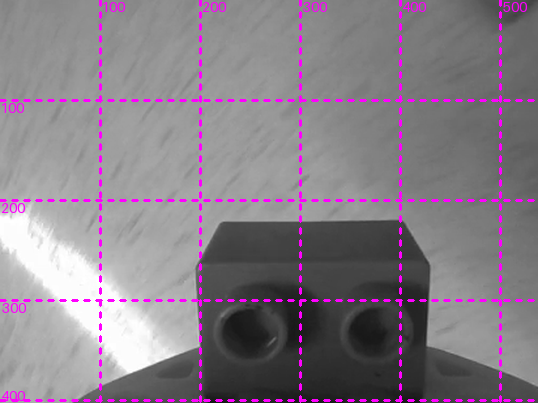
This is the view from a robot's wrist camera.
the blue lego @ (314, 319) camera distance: 69 mm
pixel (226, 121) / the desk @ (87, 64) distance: 62 mm
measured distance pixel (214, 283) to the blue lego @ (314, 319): 14 mm
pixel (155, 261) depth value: 210 mm
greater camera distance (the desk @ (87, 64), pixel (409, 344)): the desk @ (87, 64)
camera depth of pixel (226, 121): 205 mm
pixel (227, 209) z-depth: 205 mm
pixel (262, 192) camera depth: 203 mm
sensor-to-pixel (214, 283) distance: 69 mm
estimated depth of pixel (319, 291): 68 mm
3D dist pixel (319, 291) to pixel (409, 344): 14 mm
